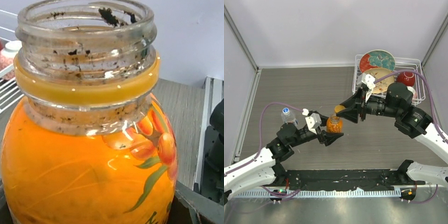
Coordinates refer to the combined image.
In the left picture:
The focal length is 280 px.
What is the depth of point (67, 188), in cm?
7.6
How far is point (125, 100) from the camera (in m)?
0.072
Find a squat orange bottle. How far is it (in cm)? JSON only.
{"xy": [86, 204], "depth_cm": 7.7}
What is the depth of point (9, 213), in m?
0.108
